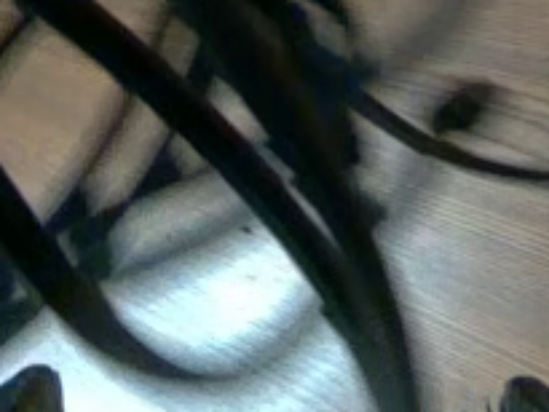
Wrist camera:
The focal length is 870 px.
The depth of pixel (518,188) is 33.4 centimeters.
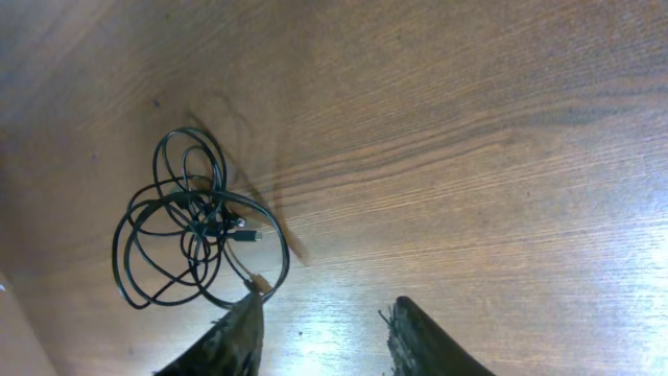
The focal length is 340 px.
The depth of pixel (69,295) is 68.1 centimeters.
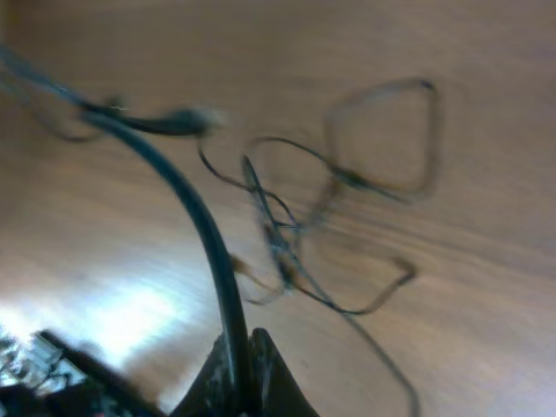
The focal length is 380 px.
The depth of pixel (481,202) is 34.5 centimeters.
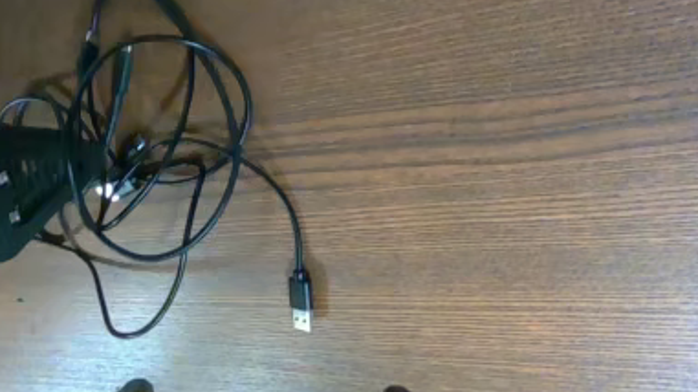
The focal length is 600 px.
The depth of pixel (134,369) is 40.1 centimeters.
